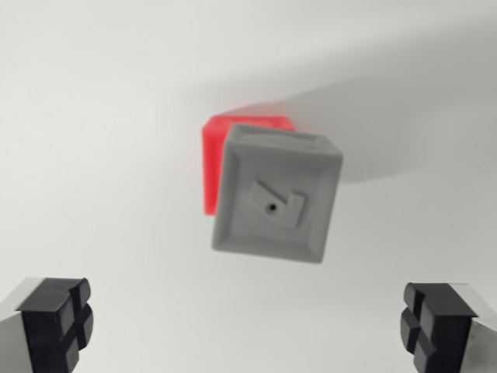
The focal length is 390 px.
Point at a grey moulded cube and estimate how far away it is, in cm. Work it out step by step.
Pixel: (280, 174)
Endpoints: (220, 186), (333, 201)
Size in pixels = sqrt((333 - 220)**2 + (201 - 186)**2) = 114 px
Actual size ~ 5.2 cm
Depth = focal length * actual size / size in pixels = 390 * 5.2 / 114 = 17.8 cm
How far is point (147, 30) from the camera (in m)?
0.258
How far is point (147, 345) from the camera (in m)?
0.326
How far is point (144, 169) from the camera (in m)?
0.284
